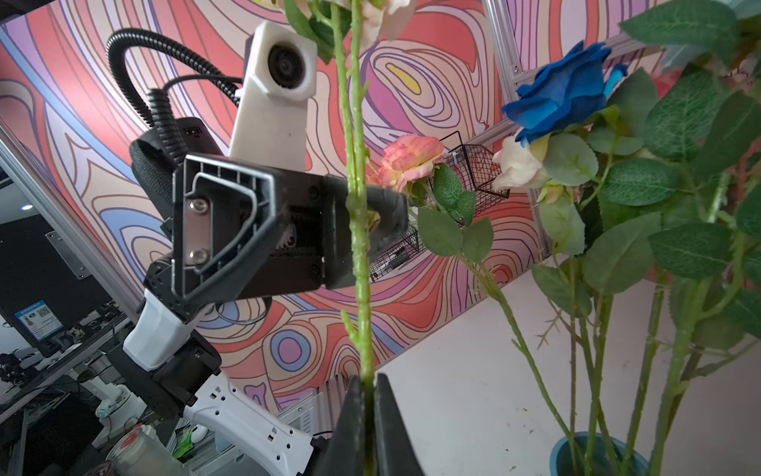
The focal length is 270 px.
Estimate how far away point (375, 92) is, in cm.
62.9
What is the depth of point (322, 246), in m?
0.177
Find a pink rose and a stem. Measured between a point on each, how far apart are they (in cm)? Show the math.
Pink rose: pixel (413, 154), depth ≈ 26.7 cm
Stem: pixel (630, 450), depth ≈ 20.9 cm
Offset across the image ≈ 28.4 cm
Depth offset = 26.7 − 20.9 = 5.8 cm
Straight-line distance = √(offset across the image² + depth offset²) = √(28.4² + 5.8²) = 29.0 cm
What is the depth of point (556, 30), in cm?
55.9
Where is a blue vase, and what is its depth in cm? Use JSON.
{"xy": [561, 458], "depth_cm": 23.9}
